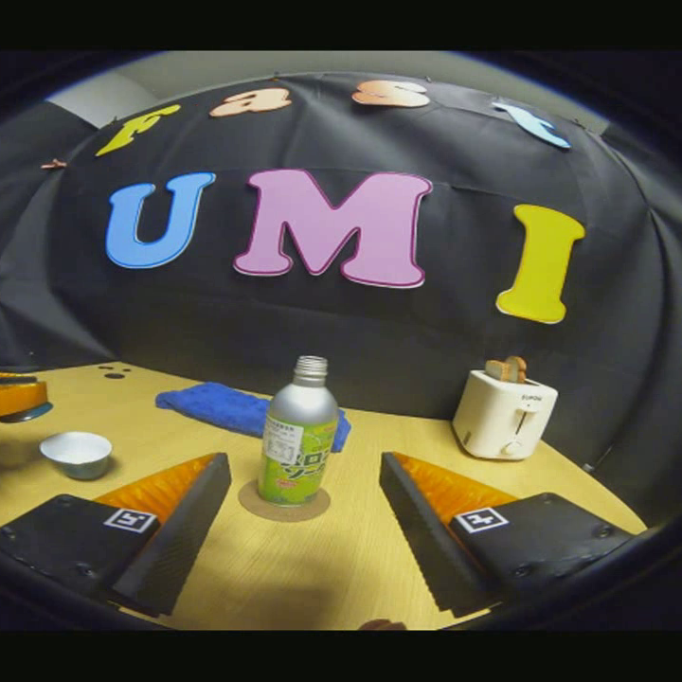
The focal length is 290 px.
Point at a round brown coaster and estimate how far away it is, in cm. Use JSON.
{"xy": [289, 514], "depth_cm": 24.6}
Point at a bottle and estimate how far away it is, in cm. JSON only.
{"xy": [301, 413], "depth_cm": 23.1}
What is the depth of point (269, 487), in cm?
25.1
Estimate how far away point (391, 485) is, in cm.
12.1
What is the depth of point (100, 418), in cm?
36.5
